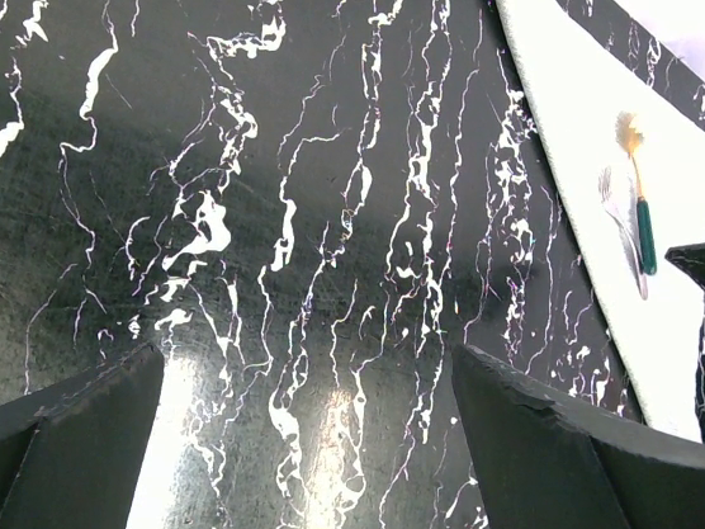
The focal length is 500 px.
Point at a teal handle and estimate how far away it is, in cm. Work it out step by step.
Pixel: (642, 208)
Edge pixels: (643, 199), (649, 274)
Size in pixels = sqrt((649 - 643)^2 + (274 - 199)^2) = 75 px
Physical size ≈ 8.7 cm
Depth = focal length * physical size / size in pixels = 500 * 8.7 / 75 = 58.0 cm
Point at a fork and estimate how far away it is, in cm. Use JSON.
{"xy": [609, 202], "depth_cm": 54.1}
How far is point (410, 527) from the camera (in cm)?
38.8
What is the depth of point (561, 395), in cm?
10.4
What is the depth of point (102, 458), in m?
0.105
